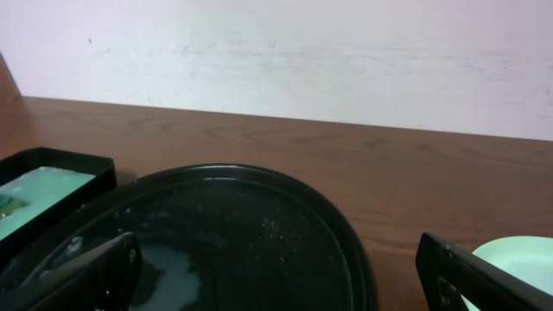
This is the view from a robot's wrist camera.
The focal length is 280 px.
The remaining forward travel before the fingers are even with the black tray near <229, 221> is 20.4cm.
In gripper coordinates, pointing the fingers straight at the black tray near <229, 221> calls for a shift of 5.6cm left and 14.5cm down.
